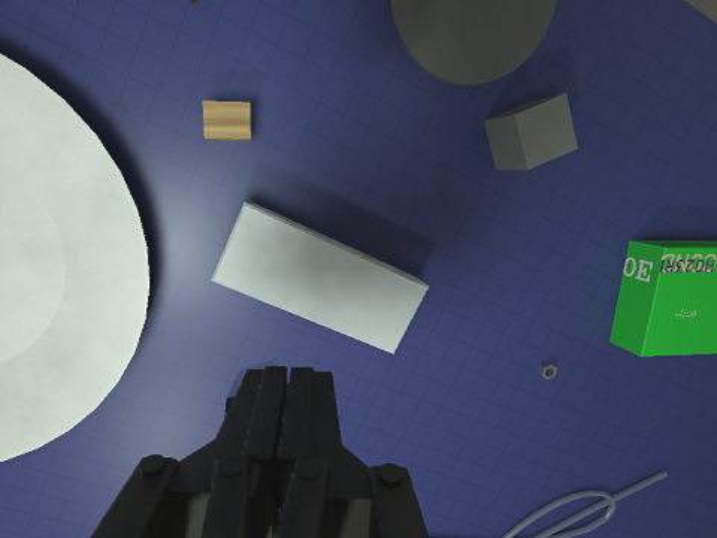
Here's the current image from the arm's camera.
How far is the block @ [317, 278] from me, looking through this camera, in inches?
8.6
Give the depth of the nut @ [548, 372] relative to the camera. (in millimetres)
298
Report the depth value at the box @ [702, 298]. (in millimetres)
283
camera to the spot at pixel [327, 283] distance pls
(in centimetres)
22.1
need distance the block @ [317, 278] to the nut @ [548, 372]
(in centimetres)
18.0
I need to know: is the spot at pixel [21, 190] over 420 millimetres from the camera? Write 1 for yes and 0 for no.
0
